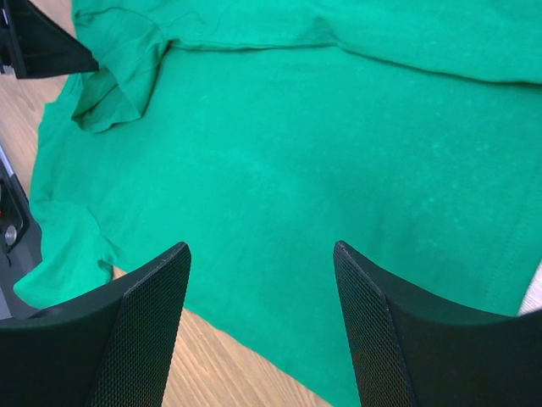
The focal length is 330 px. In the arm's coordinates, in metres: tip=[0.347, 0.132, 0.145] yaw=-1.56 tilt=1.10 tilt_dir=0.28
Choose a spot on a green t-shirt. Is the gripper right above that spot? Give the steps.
Green t-shirt: pixel (257, 131)
Spot straight below the gripper: (342, 253)
Offset right in the picture ≈ -0.076 m
Offset up in the picture ≈ 0.115 m
Picture right, in the arm's axes = (cos(yaw), sin(yaw)) = (cos(-1.56), sin(-1.56)) = (0.011, -1.000)
Picture up, in the arm's axes = (-sin(yaw), cos(yaw)) = (1.000, 0.011)
Move = offset right × picture right + offset up × picture up = -0.076 × (0.011, -1.000) + 0.115 × (1.000, 0.011) = (0.114, 0.077) m
Target = tip + move = (0.347, 0.132) + (0.114, 0.077) = (0.461, 0.209) m
Distance to move = √(0.114² + 0.077²) = 0.138 m
Lined up (within 0.02 m)? 0.138 ≥ 0.02, so no
